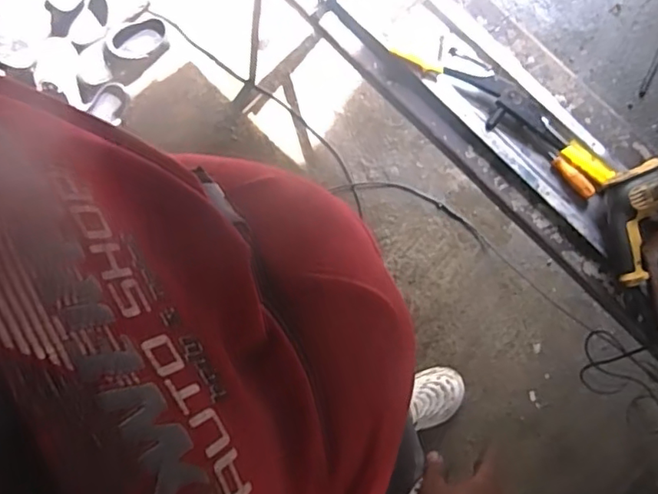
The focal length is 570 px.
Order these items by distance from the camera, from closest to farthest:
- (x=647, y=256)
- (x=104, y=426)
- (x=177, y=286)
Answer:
1. (x=104, y=426)
2. (x=177, y=286)
3. (x=647, y=256)

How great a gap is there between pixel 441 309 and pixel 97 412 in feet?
4.229

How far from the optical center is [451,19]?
0.984 meters

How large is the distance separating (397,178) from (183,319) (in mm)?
1261

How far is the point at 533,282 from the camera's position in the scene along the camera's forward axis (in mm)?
1427

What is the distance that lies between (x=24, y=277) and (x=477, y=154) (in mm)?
862

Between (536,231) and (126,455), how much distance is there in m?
0.878

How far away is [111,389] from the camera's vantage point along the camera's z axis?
0.732ft

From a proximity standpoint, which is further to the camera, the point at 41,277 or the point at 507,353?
the point at 507,353

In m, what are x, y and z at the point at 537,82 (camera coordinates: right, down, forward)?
(0.381, -0.299, 0.979)

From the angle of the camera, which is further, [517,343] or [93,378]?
[517,343]

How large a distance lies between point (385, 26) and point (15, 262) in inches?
35.46

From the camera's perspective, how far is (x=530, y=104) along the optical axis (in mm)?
940

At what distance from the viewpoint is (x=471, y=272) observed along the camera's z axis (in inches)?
56.75

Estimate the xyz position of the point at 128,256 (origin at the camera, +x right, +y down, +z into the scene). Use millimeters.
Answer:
(-85, 3, 262)

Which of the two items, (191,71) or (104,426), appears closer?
(104,426)

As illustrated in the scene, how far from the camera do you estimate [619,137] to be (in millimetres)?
962

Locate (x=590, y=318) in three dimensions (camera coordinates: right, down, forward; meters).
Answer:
(0.658, 0.179, 1.384)

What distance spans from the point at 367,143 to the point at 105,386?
1327mm

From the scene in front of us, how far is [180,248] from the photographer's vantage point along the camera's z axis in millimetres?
287

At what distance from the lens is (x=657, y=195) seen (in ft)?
2.913

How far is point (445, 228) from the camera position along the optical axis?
145.3 cm

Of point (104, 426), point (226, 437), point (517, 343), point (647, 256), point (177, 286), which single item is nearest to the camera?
point (104, 426)
